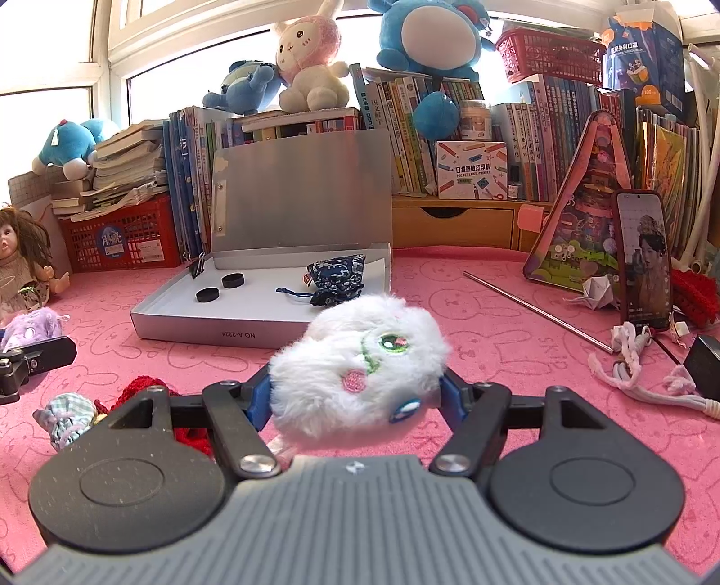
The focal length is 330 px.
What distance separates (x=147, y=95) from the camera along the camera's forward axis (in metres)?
0.686

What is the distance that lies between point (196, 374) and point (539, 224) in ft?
1.521

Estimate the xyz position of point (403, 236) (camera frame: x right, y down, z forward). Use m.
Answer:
(0.077, -0.081, 0.535)

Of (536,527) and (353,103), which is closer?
(536,527)

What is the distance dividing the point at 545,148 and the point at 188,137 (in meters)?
0.617

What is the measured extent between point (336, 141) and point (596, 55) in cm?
52.9

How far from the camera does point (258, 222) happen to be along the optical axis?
0.533m

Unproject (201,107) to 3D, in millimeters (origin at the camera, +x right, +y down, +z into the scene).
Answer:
(-290, -336, 516)

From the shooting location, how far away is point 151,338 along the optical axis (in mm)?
332

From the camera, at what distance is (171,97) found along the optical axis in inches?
26.97

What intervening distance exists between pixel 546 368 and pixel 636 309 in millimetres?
148

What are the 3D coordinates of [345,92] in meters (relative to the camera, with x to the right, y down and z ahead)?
(-0.018, -0.347, 0.531)

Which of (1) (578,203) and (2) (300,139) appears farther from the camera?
(2) (300,139)

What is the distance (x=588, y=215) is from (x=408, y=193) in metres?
0.309

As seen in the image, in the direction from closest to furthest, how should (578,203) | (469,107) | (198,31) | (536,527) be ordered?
1. (536,527)
2. (578,203)
3. (469,107)
4. (198,31)

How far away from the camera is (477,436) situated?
6.6cm

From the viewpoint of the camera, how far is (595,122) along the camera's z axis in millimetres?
284

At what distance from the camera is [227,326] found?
30.9cm

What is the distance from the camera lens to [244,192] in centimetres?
53.0

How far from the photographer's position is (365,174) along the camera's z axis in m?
0.493

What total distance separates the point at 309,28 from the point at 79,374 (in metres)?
0.661

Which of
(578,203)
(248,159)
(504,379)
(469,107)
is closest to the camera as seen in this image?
(504,379)

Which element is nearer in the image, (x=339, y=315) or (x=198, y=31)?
(x=339, y=315)
